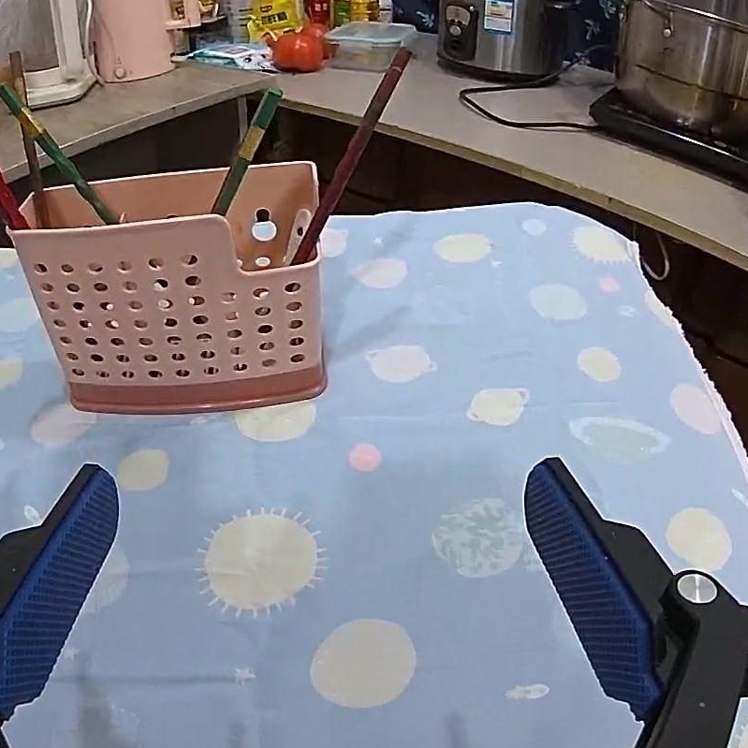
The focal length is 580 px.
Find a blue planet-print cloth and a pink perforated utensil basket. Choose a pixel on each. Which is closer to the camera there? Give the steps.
Blue planet-print cloth: pixel (321, 684), depth ≈ 24.0 cm
Pink perforated utensil basket: pixel (166, 312), depth ≈ 33.9 cm
Compare the depths: 24.0 < 33.9
Closer: blue planet-print cloth
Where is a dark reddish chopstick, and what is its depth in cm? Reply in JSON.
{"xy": [9, 214], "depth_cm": 29.7}
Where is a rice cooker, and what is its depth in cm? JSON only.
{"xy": [508, 21], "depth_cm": 85.9}
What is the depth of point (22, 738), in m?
0.205
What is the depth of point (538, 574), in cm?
27.3
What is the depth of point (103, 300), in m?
0.331
